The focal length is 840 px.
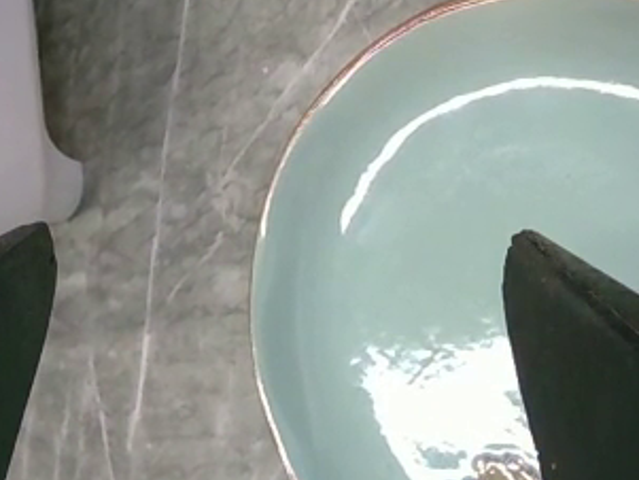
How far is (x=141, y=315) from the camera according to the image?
0.366 m

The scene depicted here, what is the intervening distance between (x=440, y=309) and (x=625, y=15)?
0.342 ft

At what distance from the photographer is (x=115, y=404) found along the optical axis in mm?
385

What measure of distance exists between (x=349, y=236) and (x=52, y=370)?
214mm

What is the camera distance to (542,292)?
125 mm

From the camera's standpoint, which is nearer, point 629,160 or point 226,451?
point 629,160

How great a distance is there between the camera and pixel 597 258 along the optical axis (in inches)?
9.04

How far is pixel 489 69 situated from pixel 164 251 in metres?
0.175

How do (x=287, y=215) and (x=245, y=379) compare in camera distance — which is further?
(x=245, y=379)

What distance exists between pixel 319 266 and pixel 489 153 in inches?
2.79

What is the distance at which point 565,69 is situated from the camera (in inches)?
8.55

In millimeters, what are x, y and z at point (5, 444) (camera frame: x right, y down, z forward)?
(-48, 31, 129)

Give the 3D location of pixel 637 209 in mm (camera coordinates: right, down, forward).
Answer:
(84, -8, 221)

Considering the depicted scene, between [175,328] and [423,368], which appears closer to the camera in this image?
[423,368]

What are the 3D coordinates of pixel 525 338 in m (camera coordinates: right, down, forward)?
(0.033, 0.015, 0.136)

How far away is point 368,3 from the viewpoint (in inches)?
10.62

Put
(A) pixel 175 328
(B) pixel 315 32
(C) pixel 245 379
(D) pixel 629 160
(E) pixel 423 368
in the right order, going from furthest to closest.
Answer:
(A) pixel 175 328, (C) pixel 245 379, (B) pixel 315 32, (E) pixel 423 368, (D) pixel 629 160

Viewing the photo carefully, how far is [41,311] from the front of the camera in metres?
0.144

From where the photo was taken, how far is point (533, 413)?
0.132 m

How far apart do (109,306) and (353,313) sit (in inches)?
5.84

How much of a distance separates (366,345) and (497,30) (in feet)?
0.364

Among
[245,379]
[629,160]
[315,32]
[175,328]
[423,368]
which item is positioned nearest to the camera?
[629,160]

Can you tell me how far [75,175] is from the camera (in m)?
0.379
